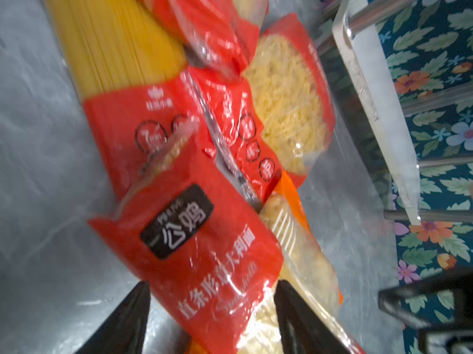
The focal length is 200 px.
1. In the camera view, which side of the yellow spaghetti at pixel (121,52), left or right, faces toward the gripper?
right
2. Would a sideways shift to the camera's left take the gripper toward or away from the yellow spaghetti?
toward
